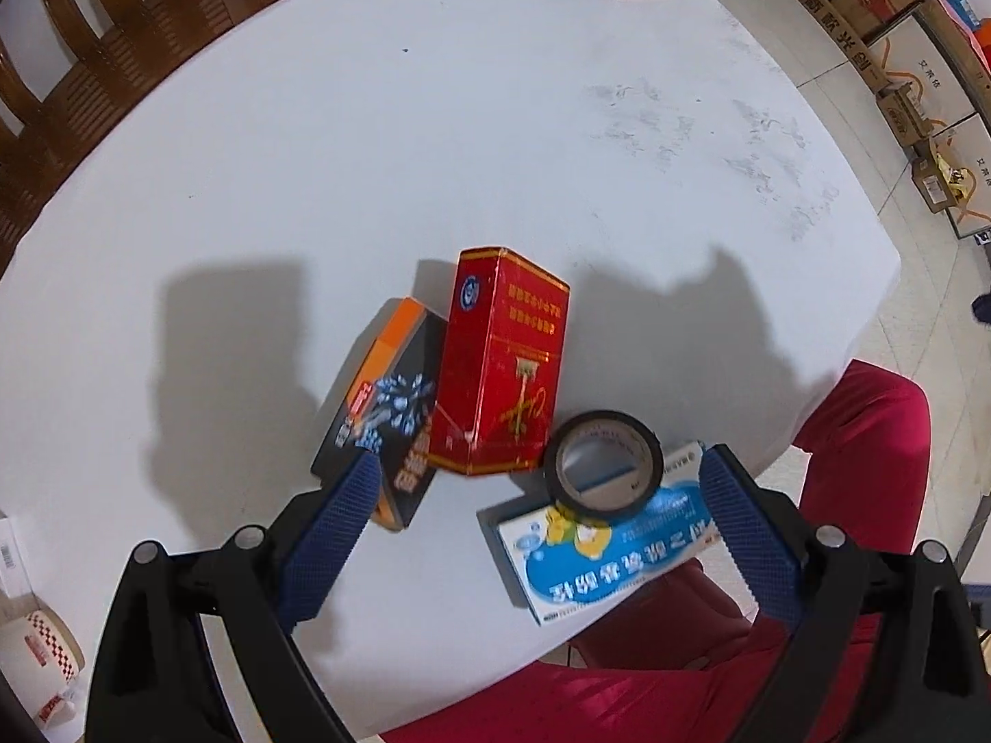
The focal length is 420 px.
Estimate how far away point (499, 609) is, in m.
0.189
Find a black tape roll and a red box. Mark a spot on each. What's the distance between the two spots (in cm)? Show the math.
Black tape roll: pixel (616, 501), depth ≈ 16.7 cm
Red box: pixel (509, 309), depth ≈ 15.7 cm
Gap in the image plane ≈ 9.2 cm
Depth gap = 16.7 - 15.7 = 1.0 cm
Straight-line distance = √(gap in the image plane² + depth gap²) = √(9.2² + 1.0²) = 9.3 cm
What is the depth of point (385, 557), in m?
0.181
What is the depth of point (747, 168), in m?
0.246
